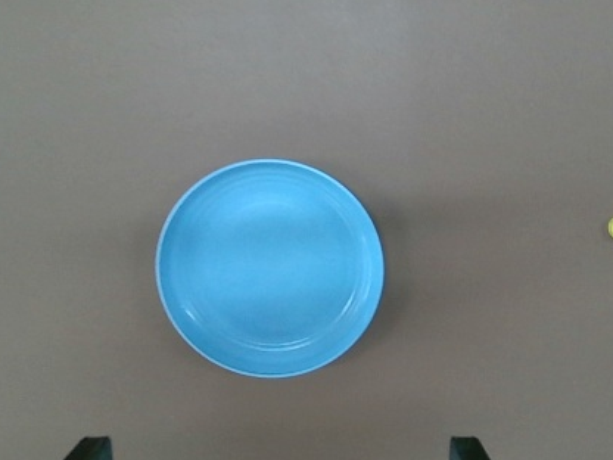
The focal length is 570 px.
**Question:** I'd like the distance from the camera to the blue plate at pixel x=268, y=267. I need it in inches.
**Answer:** 20.1

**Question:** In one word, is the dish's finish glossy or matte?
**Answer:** Glossy

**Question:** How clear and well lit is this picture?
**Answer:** The lighting is soft and somewhat dim, and the image is slightly soft but still easy to make out.

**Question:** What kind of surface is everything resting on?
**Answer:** A plain grey-brown surface

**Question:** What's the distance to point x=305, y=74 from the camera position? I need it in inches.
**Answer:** 19.1

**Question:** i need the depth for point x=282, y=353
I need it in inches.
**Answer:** 20.4

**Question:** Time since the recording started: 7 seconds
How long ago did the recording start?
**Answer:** 7 seconds

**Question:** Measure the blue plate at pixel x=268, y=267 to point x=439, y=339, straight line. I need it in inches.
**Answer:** 6.8

